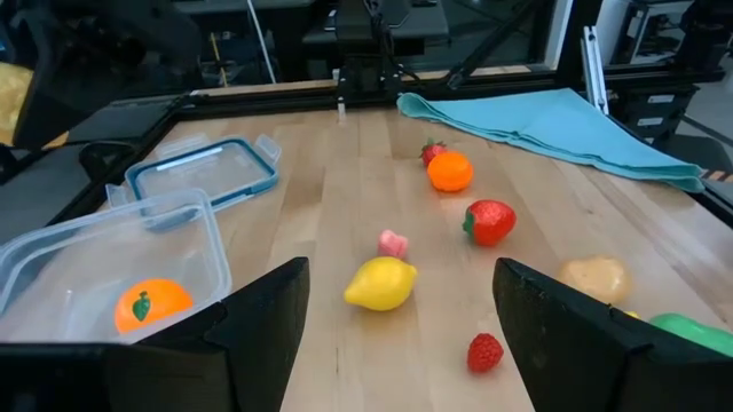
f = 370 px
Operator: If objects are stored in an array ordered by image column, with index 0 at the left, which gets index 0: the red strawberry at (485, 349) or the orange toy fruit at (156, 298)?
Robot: the orange toy fruit
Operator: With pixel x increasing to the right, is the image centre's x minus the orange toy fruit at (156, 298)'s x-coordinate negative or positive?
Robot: positive
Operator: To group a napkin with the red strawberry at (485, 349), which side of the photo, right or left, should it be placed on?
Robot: right
